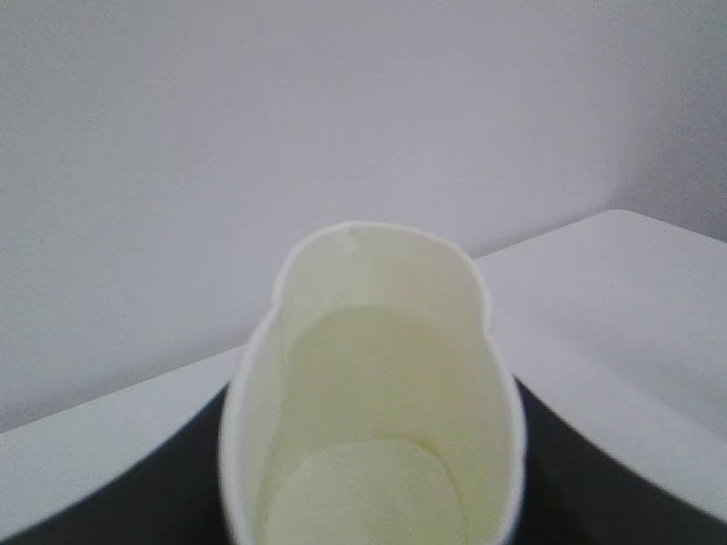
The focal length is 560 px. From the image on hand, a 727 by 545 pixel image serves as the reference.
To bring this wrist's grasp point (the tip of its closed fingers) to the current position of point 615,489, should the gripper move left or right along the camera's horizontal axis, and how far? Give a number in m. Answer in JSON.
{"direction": "right", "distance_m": 0.030}

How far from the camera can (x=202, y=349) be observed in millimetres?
516

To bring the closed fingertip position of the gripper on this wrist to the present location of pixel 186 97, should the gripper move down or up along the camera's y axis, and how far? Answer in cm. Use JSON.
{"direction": "up", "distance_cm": 14.4}

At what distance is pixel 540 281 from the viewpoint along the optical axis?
62.4 centimetres

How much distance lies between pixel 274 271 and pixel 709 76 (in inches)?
28.35

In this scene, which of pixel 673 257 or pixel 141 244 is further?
pixel 673 257

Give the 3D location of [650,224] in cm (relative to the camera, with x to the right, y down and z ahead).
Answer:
(39.3, -4.2, 77.2)

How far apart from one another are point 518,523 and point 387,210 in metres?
0.49

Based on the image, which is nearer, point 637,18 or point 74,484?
point 74,484

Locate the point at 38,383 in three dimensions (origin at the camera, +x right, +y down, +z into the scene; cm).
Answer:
(-25.3, 10.0, 43.8)

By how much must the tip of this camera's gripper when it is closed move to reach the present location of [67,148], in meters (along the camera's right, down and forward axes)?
(-0.197, -0.102, 0.251)

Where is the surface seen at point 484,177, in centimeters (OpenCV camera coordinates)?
(13.6, -8.7, 63.3)

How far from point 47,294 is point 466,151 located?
1.352 feet

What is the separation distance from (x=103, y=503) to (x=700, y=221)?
1179mm

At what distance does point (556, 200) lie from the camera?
73.9 centimetres

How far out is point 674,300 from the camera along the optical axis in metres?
0.59

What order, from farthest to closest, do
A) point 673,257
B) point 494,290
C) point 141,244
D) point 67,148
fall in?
point 673,257 > point 494,290 > point 141,244 > point 67,148

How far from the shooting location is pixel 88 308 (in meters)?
0.43

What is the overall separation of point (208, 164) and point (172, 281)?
104mm

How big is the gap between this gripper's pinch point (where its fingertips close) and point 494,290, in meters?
0.50

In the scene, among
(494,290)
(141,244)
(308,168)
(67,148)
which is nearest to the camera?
(67,148)

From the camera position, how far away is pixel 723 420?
17.01 inches

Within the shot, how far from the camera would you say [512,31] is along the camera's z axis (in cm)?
56.1

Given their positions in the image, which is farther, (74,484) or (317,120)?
(317,120)

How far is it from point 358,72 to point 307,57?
5.2 centimetres

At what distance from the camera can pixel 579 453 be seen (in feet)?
0.27

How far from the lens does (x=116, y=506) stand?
0.225 feet
